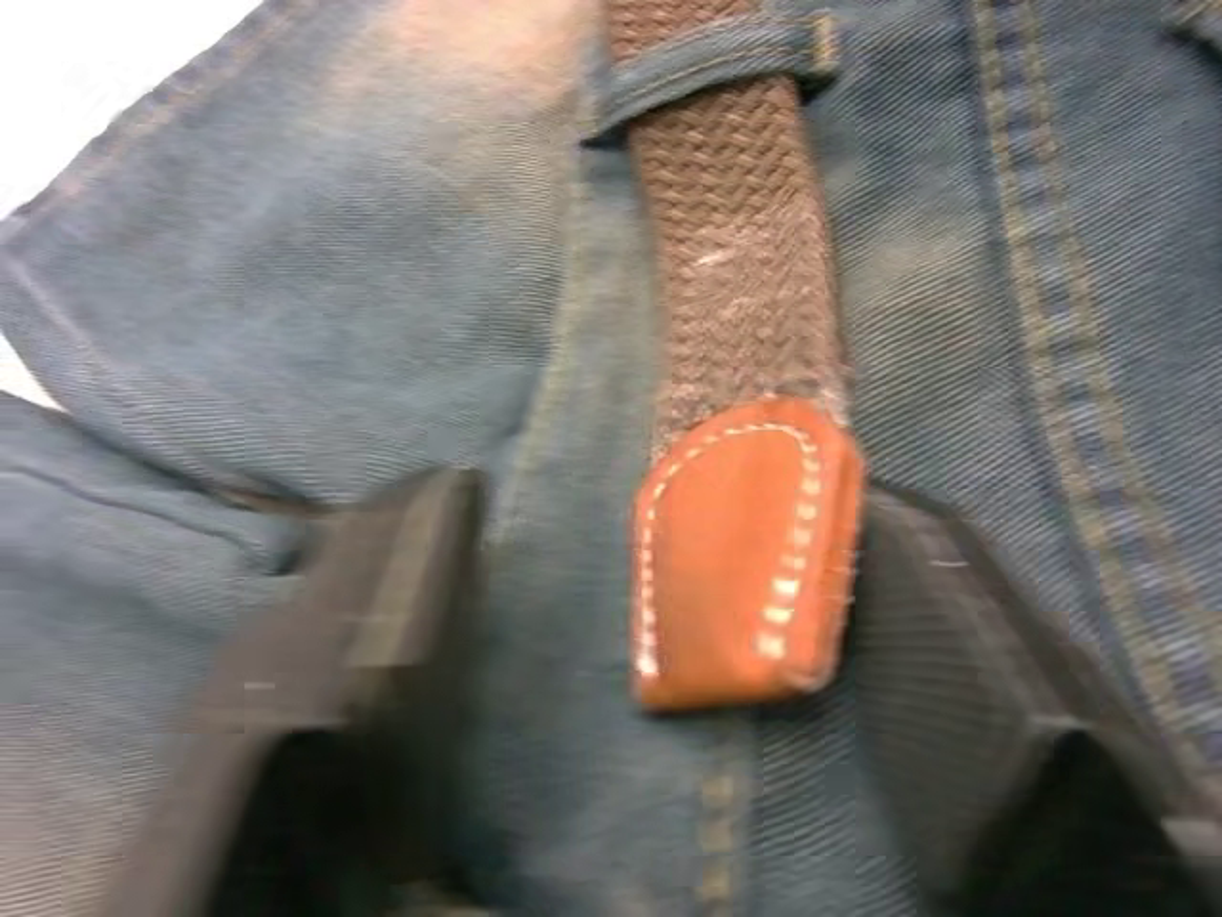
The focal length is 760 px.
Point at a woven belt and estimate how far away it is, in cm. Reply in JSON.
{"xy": [745, 533], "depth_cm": 8.5}
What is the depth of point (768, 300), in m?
0.10
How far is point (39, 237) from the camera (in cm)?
13.6
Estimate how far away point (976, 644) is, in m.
0.06
